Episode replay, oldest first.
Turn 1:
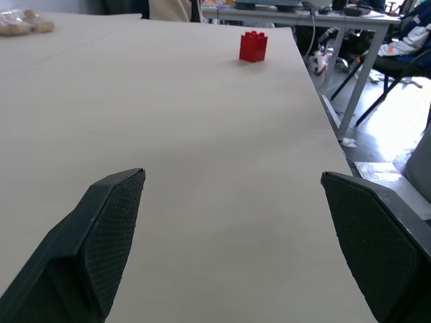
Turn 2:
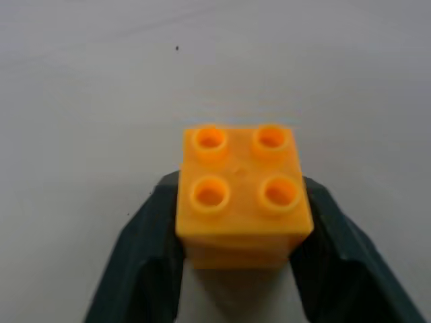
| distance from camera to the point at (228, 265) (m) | 0.082 |
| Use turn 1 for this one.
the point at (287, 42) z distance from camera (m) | 0.570 |
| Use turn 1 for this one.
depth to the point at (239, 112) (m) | 0.290 |
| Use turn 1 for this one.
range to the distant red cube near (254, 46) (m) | 0.433 |
